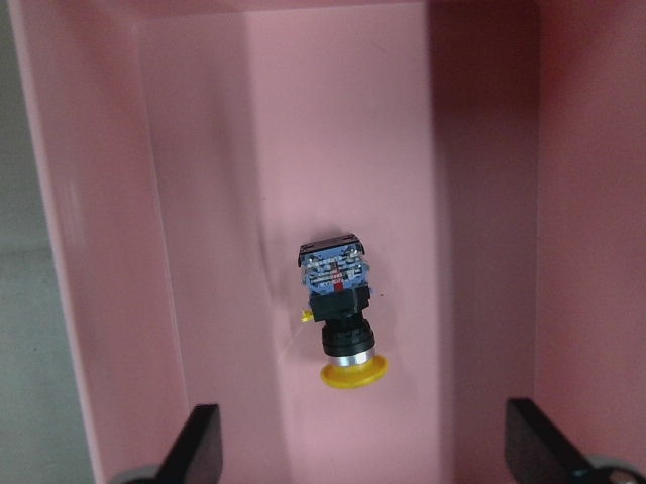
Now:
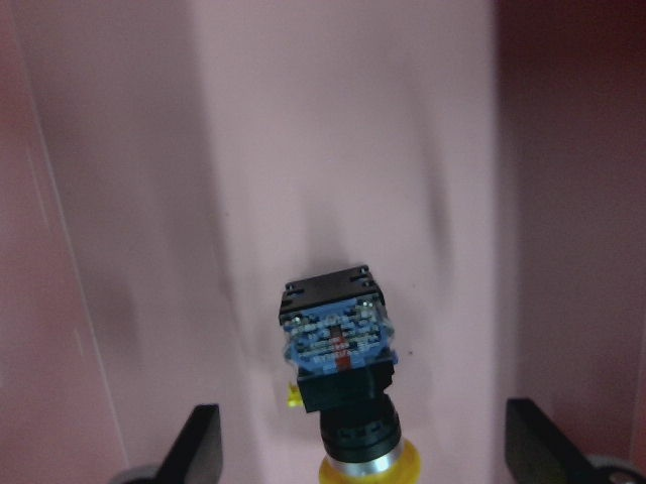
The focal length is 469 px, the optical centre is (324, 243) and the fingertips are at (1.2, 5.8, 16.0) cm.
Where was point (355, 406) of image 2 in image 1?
[345, 318]
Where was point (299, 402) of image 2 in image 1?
[310, 317]
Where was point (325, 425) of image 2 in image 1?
[325, 333]
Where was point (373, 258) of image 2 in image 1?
[358, 230]
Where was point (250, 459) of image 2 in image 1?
[271, 373]
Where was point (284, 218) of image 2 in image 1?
[301, 202]
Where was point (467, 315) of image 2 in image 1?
[418, 270]
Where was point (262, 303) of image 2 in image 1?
[285, 258]
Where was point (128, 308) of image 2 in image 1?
[195, 261]
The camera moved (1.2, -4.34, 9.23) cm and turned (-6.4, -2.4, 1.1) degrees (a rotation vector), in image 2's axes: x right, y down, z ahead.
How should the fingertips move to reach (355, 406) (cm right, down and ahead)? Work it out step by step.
In image 1: (345, 318)
Lens distortion: small
With the camera's turn undone = (345, 318) rotated by (6.4, 2.4, -1.1) degrees = (365, 265)
Shift in y = 265 - 406 = -141 px
Pixels from centre = 265 - 243 = 22 px
Depth = (focal length * move down - pixels from centre * move ahead) / shift = (469 * (-4.34) - 22 * 9.23) / (-141) = (-2035.46 - 203.06) / (-141) = -2238.52 / (-141) = 15.9 cm
Right of the camera = (x - centre x) * depth / focal length = (355 - 324) * 15.9 / 469 = 1.1 cm
Down from the camera = (y - centre y) * depth / focal length = (406 - 243) * 15.9 / 469 = 5.5 cm
From the fingertips = (right, down, depth) - fingertips = (1.1, 5.5, 15.9) - (1.2, 5.8, 16.0) = (-0.1, -0.3, -0.1) cm
Between the fingers? yes
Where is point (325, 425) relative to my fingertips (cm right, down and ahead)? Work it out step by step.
In image 1: (325, 333)
Lens distortion: small
With the camera's turn undone = (325, 333) rotated by (6.4, 2.4, -1.1) degrees = (346, 279)
Shift in y = 279 - 425 = -146 px
Pixels from centre = 279 - 243 = 36 px
Depth = (focal length * move down - pixels from centre * move ahead) / shift = (469 * (-4.34) - 36 * 9.23) / (-146) = (-2035.46 - 332.28) / (-146) = -2367.74 / (-146) = 16.2 cm
Right of the camera = (x - centre x) * depth / focal length = (325 - 324) * 16.2 / 469 = 0.0 cm
Down from the camera = (y - centre y) * depth / focal length = (425 - 243) * 16.2 / 469 = 6.3 cm
From the fingertips = (right, down, depth) - fingertips = (0.0, 6.3, 16.2) - (1.2, 5.8, 16.0) = (-1.2, 0.5, 0.2) cm
Between the fingers? yes
